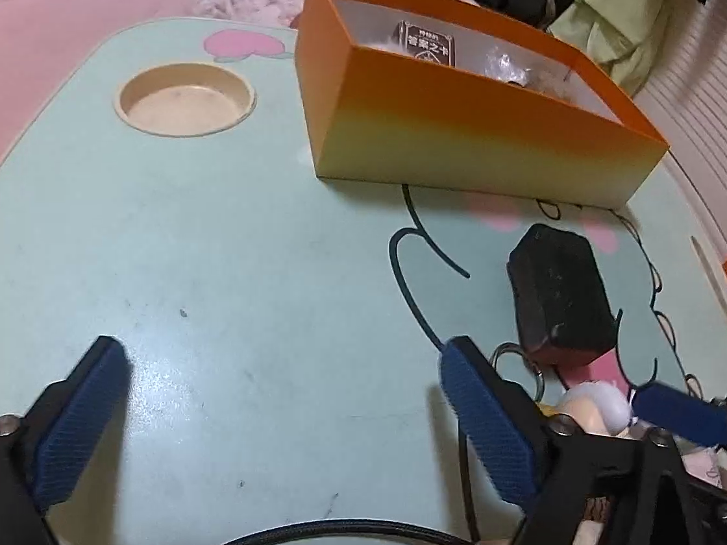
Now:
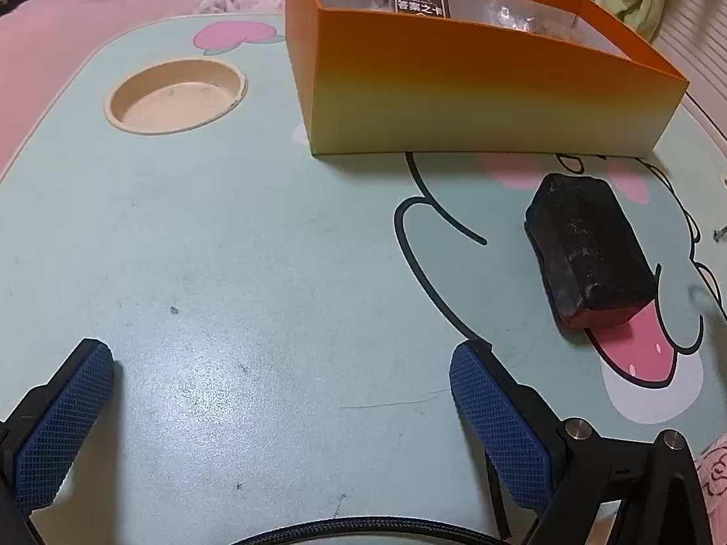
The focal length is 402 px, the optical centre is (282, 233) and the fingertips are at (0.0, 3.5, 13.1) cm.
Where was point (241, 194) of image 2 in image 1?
[248, 207]
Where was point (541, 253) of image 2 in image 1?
[518, 291]
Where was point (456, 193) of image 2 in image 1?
[446, 228]
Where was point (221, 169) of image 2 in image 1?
[229, 180]
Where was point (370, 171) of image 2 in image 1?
[369, 199]
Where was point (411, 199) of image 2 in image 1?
[405, 229]
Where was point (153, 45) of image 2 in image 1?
[163, 43]
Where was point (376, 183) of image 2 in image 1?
[374, 211]
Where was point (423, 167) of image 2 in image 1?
[418, 201]
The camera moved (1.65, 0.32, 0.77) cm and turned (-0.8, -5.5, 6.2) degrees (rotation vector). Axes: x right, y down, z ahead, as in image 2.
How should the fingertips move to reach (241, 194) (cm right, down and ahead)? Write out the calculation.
Match in image 1: (248, 207)
Lens distortion: small
Without the rotation = (248, 207) rotated by (0.8, 5.5, -6.2) degrees = (284, 203)
Shift in x = 284 − 241 = 43 px
Pixels from centre = 284 − 282 = 2 px
Depth = (focal length × move right − pixels from centre × move ahead) / shift = (402 × 1.65 − 2 × 0.77) / 43 = (663.3 − 1.54) / 43 = 661.76 / 43 = 15.4 cm
Right of the camera = (x − centre x) × depth / focal length = (241 − 282) × 15.4 / 402 = -1.6 cm
Down from the camera = (y − centre y) × depth / focal length = (194 − 233) × 15.4 / 402 = -1.5 cm
From the fingertips = (right, down, depth) − fingertips = (-1.6, -1.5, 15.4) − (0.0, 3.5, 13.1) = (-1.6, -5.0, 2.3) cm
Between the fingers? no
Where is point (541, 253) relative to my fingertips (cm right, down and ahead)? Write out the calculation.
Match in image 1: (518, 291)
Lens distortion: large, but it has little effect on this depth
Without the rotation = (518, 291) rotated by (0.8, 5.5, -6.2) degrees = (578, 259)
Shift in x = 578 − 541 = 37 px
Pixels from centre = 578 − 282 = 296 px
Depth = (focal length × move right − pixels from centre × move ahead) / shift = (402 × 1.65 − 296 × 0.77) / 37 = (663.3 − 227.92) / 37 = 435.38 / 37 = 11.8 cm
Right of the camera ≈ 9.0 cm
Down from the camera ≈ 0.7 cm
From the fingertips = (right, down, depth) − fingertips = (9.0, 0.7, 11.8) − (0.0, 3.5, 13.1) = (9.0, -2.8, -1.3) cm
Between the fingers? no
